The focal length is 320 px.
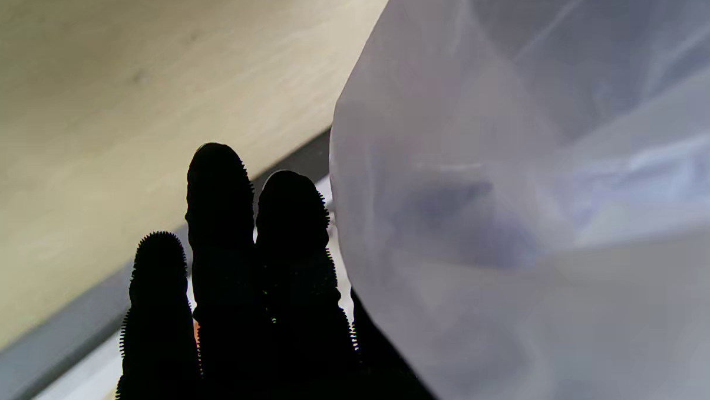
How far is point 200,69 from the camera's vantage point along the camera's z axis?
0.261 meters

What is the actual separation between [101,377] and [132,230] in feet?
0.566

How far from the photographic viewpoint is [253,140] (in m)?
0.392

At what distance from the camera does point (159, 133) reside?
28.3cm

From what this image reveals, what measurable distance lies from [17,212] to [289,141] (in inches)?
11.50

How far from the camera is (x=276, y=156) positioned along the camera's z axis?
46.2 cm

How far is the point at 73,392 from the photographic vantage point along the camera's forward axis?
346 millimetres

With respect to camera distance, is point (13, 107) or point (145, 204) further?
point (145, 204)

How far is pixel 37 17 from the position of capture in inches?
6.42

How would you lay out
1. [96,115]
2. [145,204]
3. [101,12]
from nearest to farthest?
[101,12]
[96,115]
[145,204]

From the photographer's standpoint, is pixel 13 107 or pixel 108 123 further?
pixel 108 123

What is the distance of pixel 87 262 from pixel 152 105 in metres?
0.233

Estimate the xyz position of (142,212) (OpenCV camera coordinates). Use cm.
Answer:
(-24.4, 1.4, 35.4)

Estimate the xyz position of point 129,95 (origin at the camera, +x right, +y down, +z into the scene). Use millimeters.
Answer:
(-174, -80, 236)

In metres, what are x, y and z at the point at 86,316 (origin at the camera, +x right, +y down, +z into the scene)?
(-0.338, 0.147, 0.383)

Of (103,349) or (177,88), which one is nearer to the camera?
(177,88)

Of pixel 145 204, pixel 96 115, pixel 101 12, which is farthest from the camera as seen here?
pixel 145 204

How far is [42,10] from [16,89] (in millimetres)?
55

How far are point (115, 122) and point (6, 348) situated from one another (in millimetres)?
371

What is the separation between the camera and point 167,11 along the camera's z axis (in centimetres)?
20.8

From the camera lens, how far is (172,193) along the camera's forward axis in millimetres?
364

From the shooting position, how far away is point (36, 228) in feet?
0.886

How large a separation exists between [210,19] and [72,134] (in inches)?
5.33
